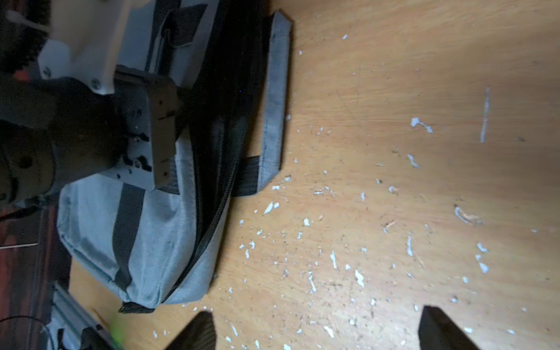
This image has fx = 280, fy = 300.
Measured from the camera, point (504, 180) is 15 cm away.
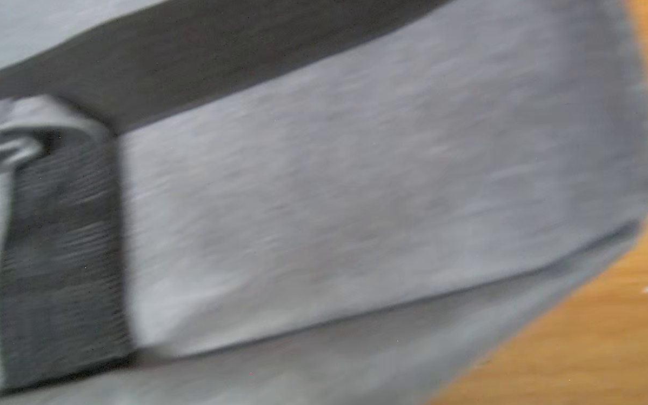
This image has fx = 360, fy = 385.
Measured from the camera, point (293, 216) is 8 cm away.
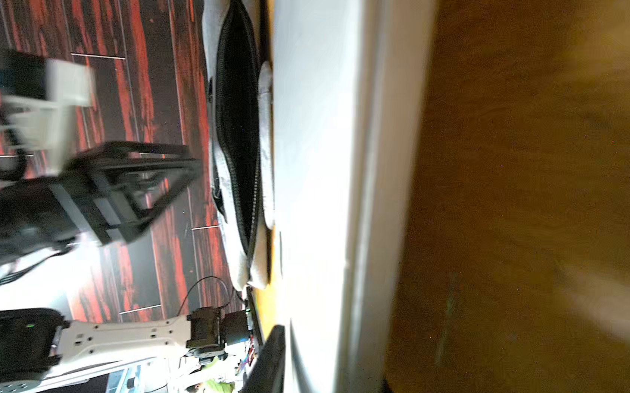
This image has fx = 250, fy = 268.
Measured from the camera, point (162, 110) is 70 cm away.
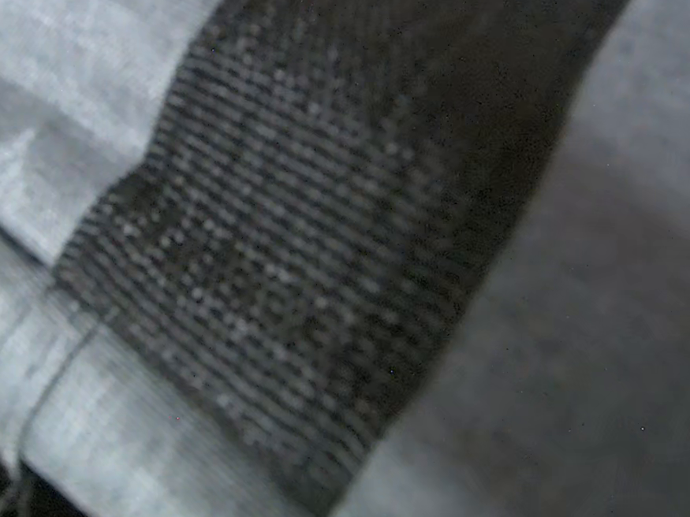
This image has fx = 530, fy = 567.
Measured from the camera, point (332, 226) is 7 cm away.
